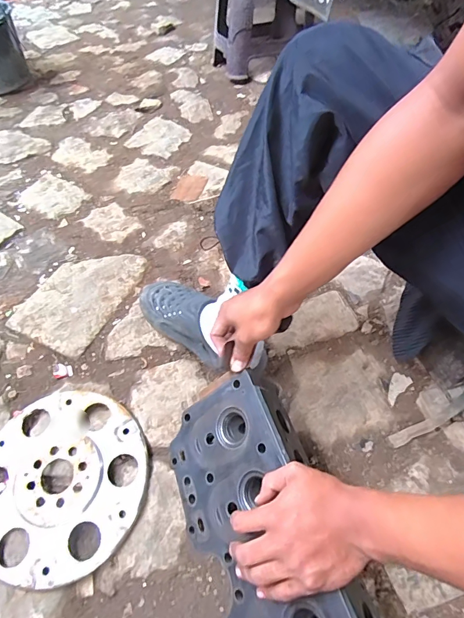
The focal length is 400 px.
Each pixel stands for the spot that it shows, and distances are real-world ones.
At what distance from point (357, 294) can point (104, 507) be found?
60.0cm

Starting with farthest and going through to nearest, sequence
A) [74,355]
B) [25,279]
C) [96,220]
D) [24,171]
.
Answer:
[24,171]
[96,220]
[25,279]
[74,355]

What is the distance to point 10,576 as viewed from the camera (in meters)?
0.54

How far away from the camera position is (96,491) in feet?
1.96

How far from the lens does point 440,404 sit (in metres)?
0.70

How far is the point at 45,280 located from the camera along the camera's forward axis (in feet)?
2.75

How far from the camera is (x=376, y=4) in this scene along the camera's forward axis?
1.73 metres

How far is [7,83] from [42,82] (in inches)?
5.66

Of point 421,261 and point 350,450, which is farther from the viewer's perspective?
point 350,450

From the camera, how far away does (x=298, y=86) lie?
0.42 metres

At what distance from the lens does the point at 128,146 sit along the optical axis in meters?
1.13

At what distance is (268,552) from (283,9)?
1.74 meters

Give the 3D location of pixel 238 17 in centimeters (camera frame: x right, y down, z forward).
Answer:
(2.0, -92.6, 119.7)

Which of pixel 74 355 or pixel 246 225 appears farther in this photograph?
pixel 74 355

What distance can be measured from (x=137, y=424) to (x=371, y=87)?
1.888 ft

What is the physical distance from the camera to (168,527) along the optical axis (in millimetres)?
585

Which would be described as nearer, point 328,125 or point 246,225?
point 328,125

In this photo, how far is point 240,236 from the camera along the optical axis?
570 mm

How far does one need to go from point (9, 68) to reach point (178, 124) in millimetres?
598

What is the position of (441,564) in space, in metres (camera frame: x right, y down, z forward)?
(0.156, 0.191, 0.321)

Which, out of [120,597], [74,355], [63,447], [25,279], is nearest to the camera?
[120,597]

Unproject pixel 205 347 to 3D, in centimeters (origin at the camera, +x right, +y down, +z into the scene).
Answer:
(-4.8, 6.6, 69.7)

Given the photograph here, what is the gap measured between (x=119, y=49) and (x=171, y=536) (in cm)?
173.2
